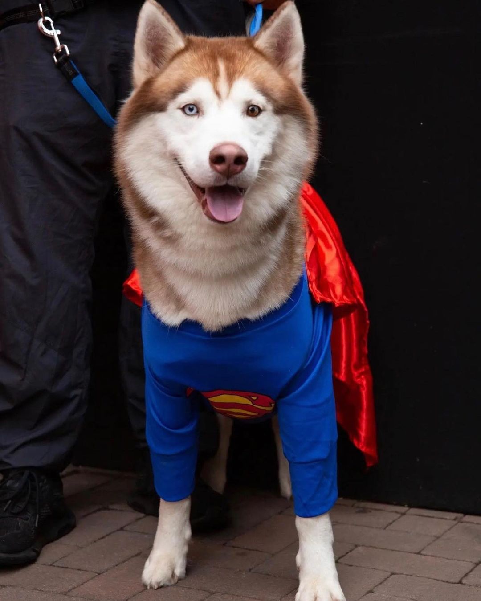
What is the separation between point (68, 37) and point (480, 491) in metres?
2.12

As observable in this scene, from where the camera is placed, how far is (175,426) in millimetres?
2670

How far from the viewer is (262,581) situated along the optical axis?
2688 millimetres

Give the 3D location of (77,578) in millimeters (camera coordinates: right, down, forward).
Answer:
(-506, 862, 2746)

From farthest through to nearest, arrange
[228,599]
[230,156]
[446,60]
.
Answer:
[446,60] > [228,599] > [230,156]

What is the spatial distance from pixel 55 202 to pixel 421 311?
135 centimetres

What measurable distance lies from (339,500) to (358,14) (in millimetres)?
1816

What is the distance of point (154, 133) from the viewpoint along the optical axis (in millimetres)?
2434

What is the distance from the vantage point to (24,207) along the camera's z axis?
2945 mm

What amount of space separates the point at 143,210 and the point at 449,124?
120 centimetres

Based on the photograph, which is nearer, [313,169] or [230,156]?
[230,156]

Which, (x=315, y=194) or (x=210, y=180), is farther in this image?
(x=315, y=194)

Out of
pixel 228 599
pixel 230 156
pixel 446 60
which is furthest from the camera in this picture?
pixel 446 60

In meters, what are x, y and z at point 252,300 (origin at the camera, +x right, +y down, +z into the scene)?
(0.03, 0.00, 2.49)

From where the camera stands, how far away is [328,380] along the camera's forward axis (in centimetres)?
258

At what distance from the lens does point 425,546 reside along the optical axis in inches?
115

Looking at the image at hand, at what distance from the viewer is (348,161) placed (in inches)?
128

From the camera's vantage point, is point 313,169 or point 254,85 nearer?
point 254,85

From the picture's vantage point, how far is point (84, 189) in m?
3.03

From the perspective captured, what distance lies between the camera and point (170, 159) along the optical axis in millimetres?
2402

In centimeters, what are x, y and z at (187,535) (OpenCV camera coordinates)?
(-17, 74, 277)

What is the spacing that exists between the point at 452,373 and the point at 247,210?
1.19 m

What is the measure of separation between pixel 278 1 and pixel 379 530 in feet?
6.22
